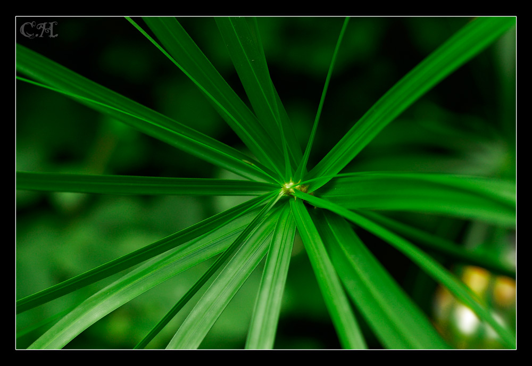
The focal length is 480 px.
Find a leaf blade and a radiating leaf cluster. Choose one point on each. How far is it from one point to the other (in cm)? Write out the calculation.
Leaf blade: pixel (139, 184), depth ≈ 17.9 cm
Radiating leaf cluster: pixel (280, 199), depth ≈ 19.0 cm
Offset across the image ≈ 5.4 cm
Depth offset = 19.0 − 17.9 = 1.1 cm
Total distance = √(offset across the image² + depth offset²) = √(5.4² + 1.1²) = 5.5 cm
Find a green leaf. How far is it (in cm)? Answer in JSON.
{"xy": [135, 114], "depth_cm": 18.4}
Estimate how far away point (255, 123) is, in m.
0.189
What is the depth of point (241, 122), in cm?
18.8
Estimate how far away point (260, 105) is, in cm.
18.5
